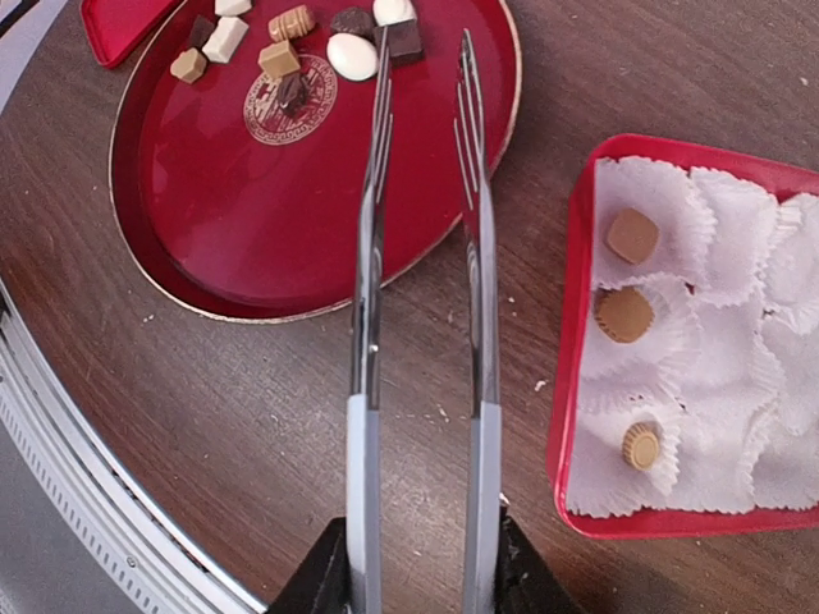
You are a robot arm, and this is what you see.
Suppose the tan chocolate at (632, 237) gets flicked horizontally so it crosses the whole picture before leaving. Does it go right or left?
left
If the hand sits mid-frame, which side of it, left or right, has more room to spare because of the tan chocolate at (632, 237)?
left
